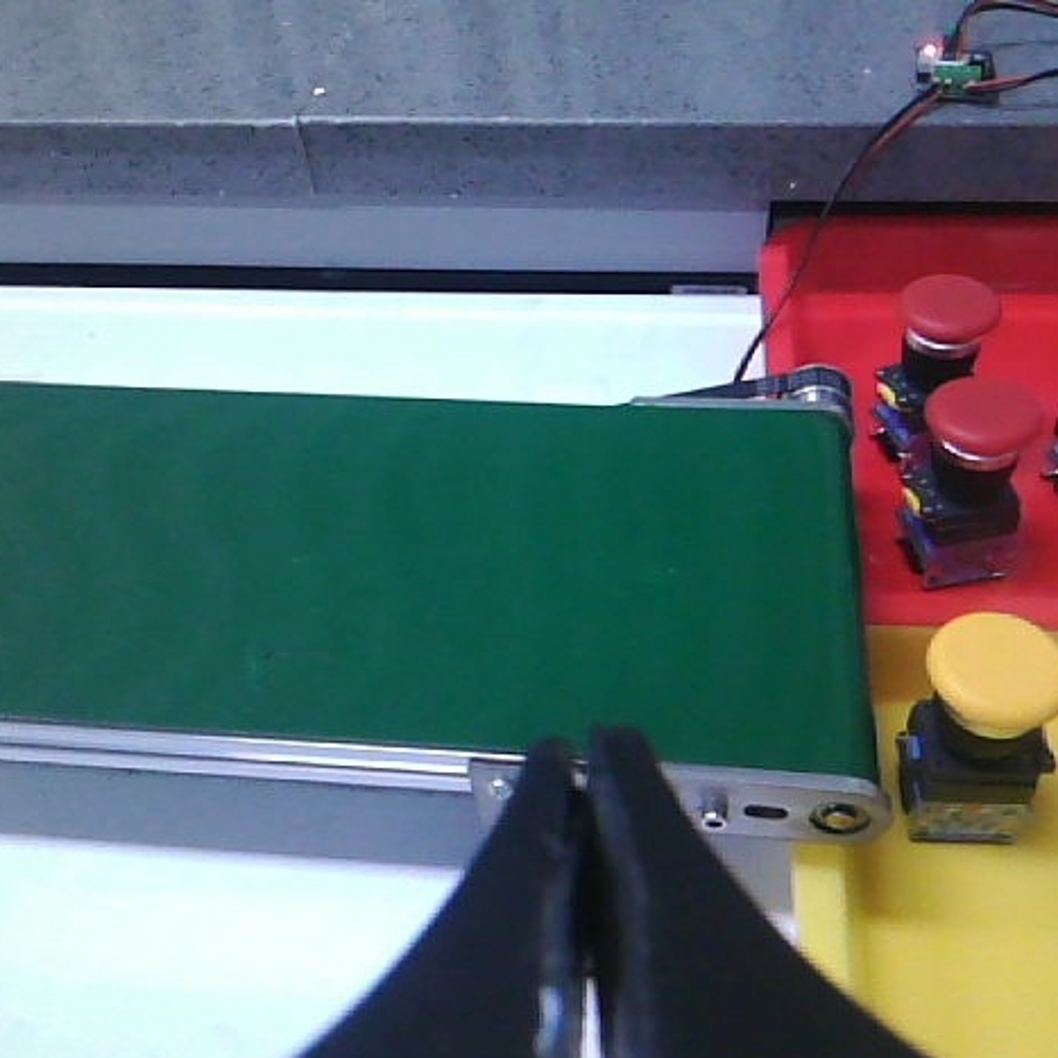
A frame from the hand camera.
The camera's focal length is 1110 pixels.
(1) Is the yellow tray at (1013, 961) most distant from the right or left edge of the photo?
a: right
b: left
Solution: b
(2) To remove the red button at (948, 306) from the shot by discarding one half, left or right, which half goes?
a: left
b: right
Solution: b
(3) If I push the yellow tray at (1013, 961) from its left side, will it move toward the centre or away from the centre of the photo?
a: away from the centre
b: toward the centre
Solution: a
